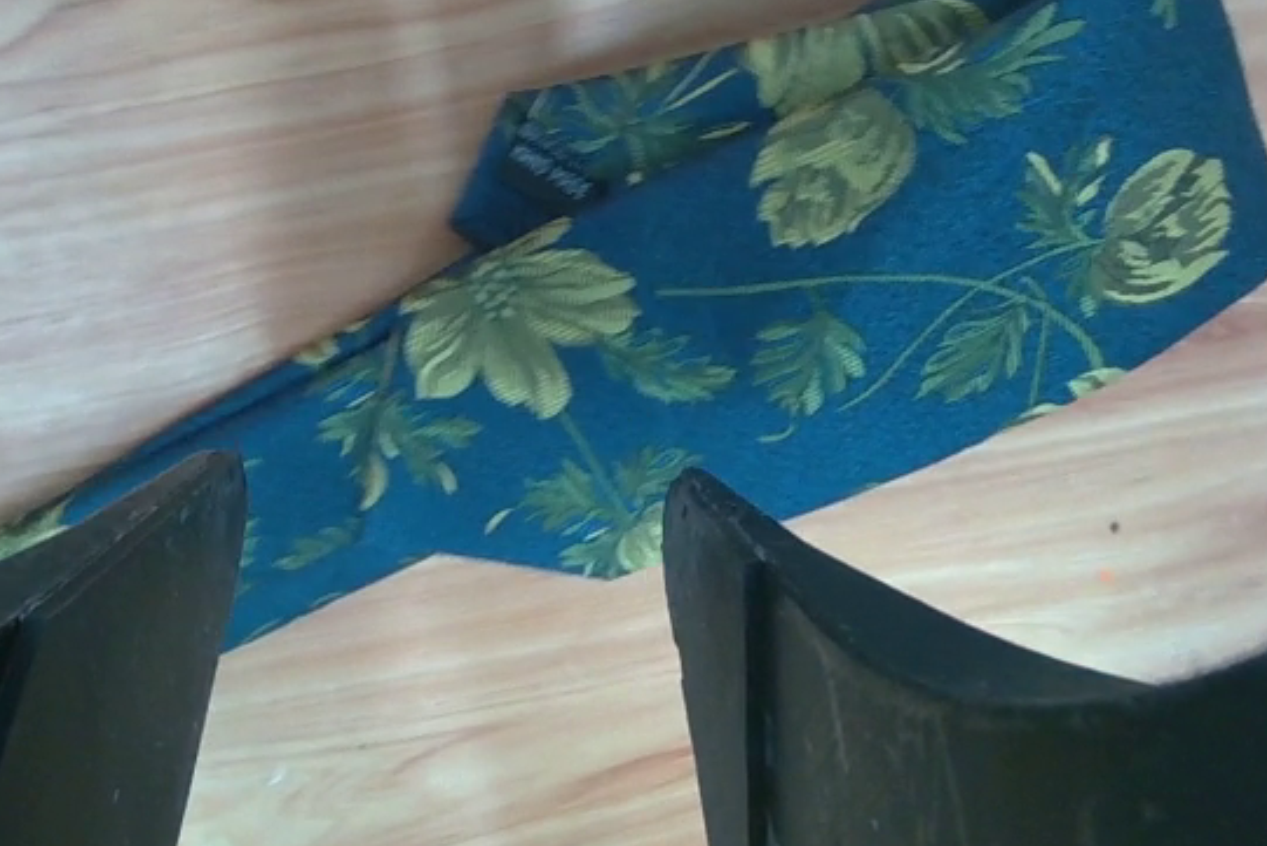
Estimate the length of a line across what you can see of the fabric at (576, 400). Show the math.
Actual size ≈ 8.3 cm
Endpoints: (486, 143), (635, 568)
Apparent size = √((635 - 486)² + (568 - 143)²) = 450 px
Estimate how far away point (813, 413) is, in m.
0.165
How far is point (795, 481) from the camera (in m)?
0.174
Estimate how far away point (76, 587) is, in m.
0.093
